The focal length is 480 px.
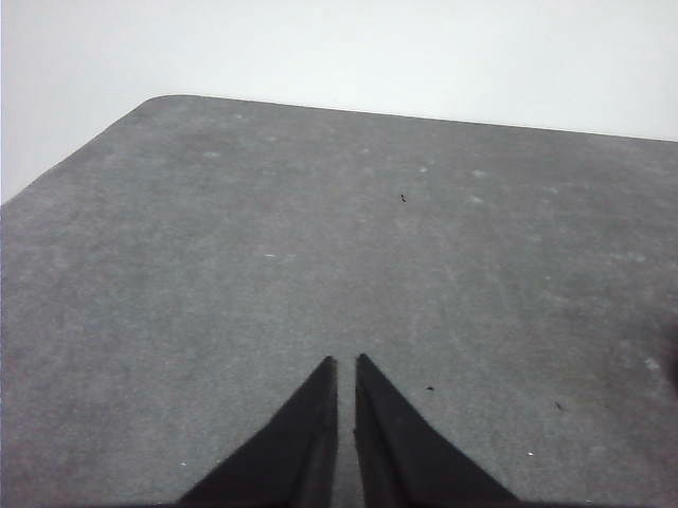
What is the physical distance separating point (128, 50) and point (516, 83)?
0.544 metres

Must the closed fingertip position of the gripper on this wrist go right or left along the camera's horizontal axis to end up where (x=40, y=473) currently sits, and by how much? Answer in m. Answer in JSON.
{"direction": "left", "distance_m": 0.138}

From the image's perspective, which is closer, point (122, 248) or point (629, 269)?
point (122, 248)

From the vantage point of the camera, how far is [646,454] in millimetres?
251

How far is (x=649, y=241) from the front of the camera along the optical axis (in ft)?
1.485

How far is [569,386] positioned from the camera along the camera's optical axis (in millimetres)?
288

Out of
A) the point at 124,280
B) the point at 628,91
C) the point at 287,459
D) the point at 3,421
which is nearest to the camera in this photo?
the point at 287,459

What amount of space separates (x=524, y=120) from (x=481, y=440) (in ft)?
1.942

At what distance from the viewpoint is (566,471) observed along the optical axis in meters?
0.239

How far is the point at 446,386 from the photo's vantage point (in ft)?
0.915

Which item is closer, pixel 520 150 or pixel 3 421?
pixel 3 421

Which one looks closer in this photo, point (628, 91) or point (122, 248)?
point (122, 248)

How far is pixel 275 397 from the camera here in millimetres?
262

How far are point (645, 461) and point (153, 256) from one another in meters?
0.337

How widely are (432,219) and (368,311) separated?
0.157m

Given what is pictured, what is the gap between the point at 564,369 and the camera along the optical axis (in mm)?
299

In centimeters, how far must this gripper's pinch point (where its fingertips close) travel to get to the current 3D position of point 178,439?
15.3

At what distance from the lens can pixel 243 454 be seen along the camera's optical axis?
7.9 cm

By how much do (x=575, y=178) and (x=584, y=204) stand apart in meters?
0.073

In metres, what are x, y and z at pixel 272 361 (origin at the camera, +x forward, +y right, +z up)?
(0.284, -0.044, -0.063)

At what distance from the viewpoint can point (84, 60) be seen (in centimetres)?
66.9

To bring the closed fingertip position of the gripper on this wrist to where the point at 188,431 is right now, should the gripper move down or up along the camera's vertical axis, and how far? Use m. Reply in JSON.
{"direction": "down", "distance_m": 0.058}

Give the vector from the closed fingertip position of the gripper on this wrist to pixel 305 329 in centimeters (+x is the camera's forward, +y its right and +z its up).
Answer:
(18.6, -2.8, -1.9)

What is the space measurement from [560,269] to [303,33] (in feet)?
1.549

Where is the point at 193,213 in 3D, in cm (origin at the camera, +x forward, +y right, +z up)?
(42.2, -13.5, 3.6)

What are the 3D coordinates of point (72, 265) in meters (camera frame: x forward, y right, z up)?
(0.345, -0.196, -0.008)

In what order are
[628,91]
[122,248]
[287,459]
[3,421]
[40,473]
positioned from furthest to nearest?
[628,91], [122,248], [3,421], [40,473], [287,459]
